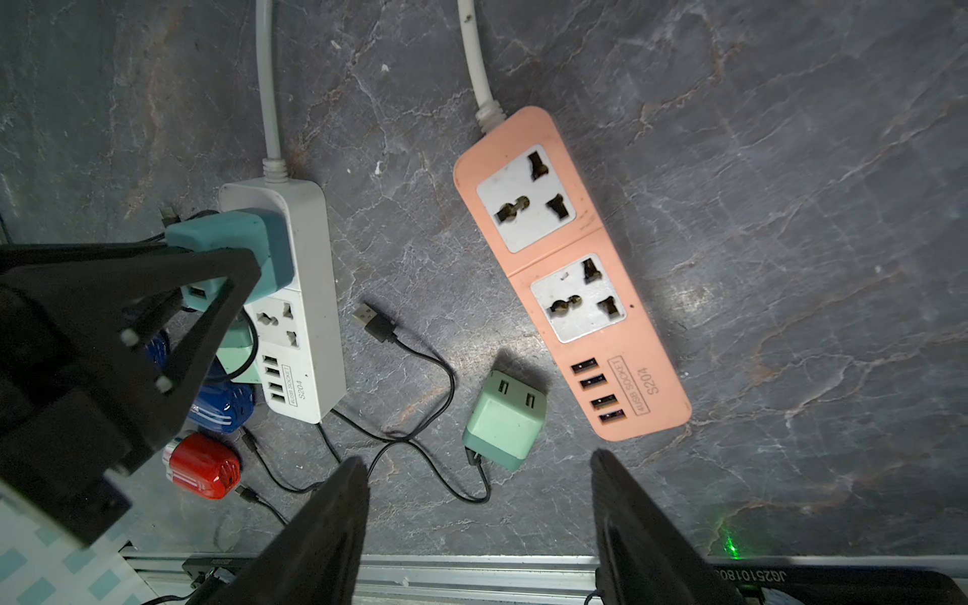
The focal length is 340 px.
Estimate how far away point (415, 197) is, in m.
0.198
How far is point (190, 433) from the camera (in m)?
0.360
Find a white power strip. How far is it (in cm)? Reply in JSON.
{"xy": [297, 324], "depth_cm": 22.2}
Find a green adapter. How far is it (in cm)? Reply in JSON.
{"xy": [505, 423], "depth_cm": 20.5}
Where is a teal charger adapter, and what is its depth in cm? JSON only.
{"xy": [253, 228], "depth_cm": 17.8}
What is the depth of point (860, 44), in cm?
12.7
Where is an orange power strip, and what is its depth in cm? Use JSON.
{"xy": [519, 183], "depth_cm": 14.9}
